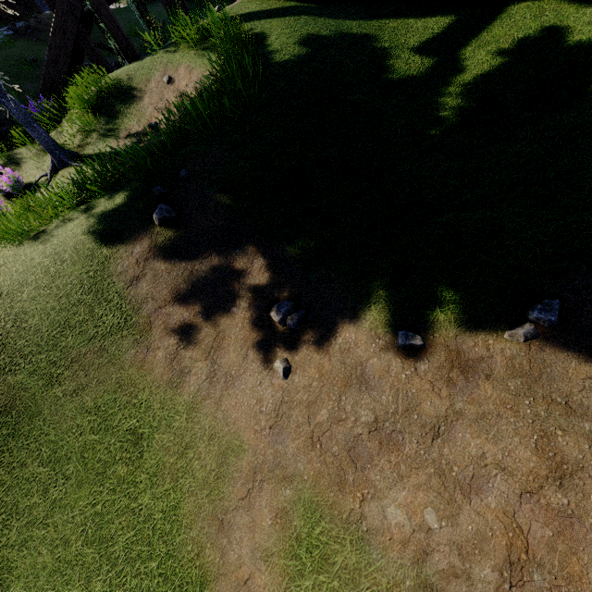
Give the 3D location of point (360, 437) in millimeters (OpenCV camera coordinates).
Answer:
(513, 1134, 2363)

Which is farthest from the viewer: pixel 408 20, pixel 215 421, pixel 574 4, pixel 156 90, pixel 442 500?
pixel 156 90

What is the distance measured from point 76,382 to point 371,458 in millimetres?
3565

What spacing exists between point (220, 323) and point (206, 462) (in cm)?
147

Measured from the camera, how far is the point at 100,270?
4.16 meters

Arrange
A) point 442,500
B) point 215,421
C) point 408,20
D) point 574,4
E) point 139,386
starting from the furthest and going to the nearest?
1. point 408,20
2. point 574,4
3. point 139,386
4. point 215,421
5. point 442,500

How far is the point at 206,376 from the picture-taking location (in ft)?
10.8

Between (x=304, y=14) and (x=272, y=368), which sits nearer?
(x=272, y=368)

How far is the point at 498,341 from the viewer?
91.8 inches

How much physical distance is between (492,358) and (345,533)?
1.69 meters

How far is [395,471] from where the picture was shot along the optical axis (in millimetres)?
2156

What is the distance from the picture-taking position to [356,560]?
203 centimetres

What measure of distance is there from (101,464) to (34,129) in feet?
24.6

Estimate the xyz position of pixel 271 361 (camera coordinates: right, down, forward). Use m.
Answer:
(-0.26, 0.68, 3.09)

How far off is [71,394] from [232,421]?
2187 millimetres

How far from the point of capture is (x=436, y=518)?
6.38 ft

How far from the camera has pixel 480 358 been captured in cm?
231

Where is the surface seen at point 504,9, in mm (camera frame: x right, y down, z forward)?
(3146, -4318, 4465)

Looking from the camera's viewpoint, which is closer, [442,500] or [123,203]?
[442,500]

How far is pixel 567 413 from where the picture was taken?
1.95 m

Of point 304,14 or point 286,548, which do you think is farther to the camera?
point 304,14

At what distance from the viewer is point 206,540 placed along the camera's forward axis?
2.52 meters

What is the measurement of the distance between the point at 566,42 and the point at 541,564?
227 inches
